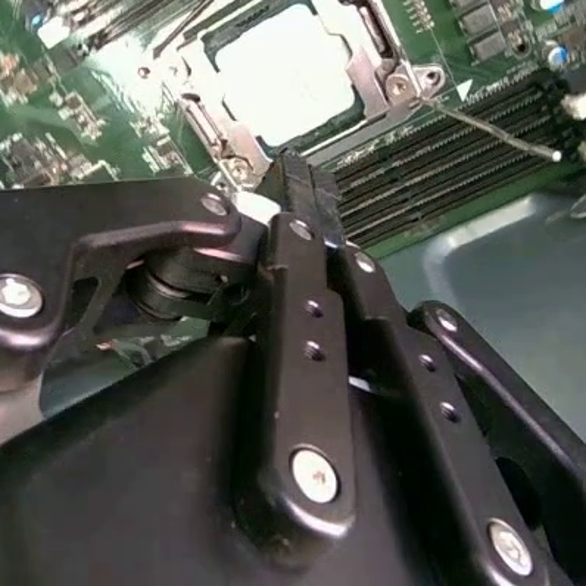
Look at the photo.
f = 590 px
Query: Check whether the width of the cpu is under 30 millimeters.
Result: No
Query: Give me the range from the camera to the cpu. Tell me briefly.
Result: Roughly 213 millimeters from the viewpoint.
